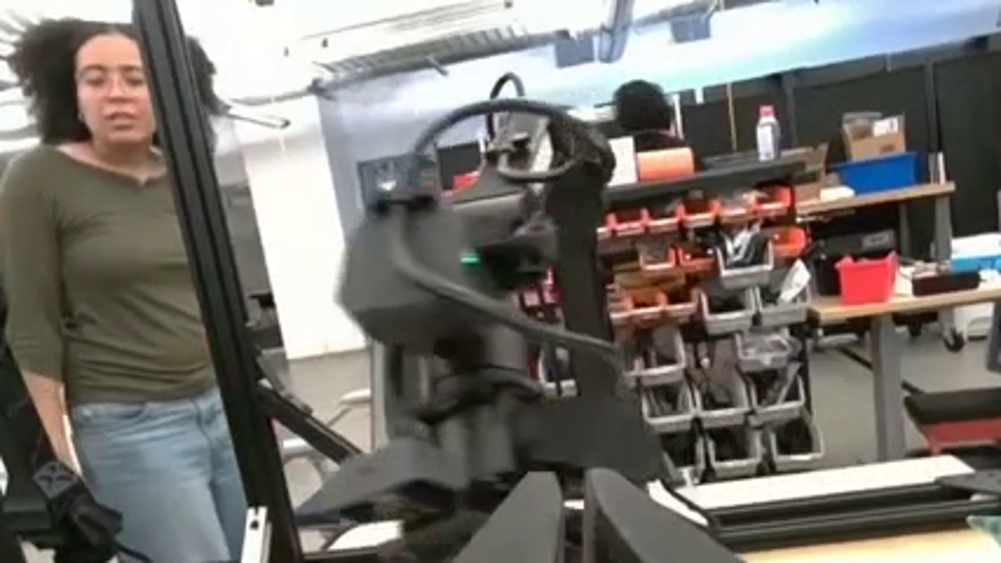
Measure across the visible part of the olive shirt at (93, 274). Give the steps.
True size ≈ 38.4 cm
Endpoints: (71, 158), (119, 402)
Apparent size = sqrt((119 - 71)^2 + (402 - 158)^2) = 249 px
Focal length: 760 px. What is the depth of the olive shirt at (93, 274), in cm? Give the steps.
Distance = focal length * true size / apparent size = 760 * 38.4 / 249 = 117.2 cm
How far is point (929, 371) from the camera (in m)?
3.481
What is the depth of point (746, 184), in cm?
210.4
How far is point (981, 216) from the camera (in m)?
3.653
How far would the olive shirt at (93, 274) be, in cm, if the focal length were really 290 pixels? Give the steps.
Distance = focal length * true size / apparent size = 290 * 38.4 / 249 = 44.7 cm
